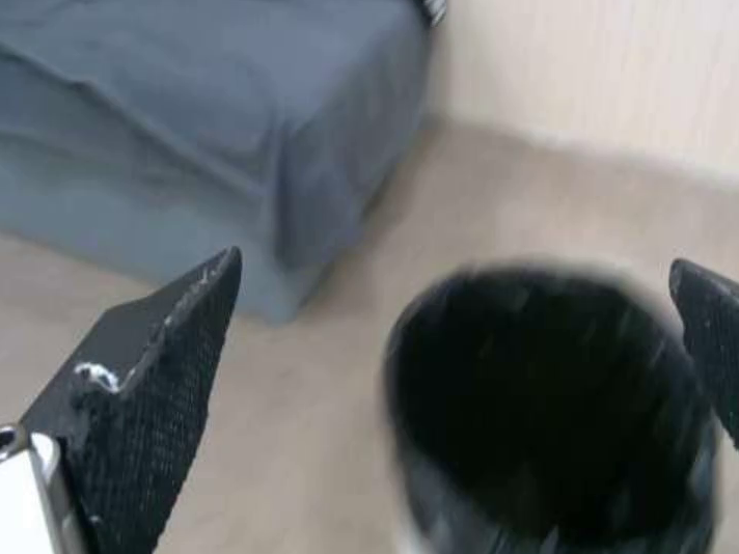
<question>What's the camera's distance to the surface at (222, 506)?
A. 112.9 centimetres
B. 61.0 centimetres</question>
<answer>B</answer>
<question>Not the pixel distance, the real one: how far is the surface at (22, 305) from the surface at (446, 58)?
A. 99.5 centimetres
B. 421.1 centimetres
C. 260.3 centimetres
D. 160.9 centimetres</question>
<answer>A</answer>
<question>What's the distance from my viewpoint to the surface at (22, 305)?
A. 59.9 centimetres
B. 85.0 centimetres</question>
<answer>B</answer>
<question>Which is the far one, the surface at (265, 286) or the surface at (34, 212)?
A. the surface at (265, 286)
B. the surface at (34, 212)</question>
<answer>B</answer>
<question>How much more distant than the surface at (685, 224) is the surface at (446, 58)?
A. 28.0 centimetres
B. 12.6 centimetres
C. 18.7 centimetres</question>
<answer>A</answer>
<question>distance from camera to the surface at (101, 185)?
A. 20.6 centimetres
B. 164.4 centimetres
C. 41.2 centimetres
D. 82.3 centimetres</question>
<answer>D</answer>
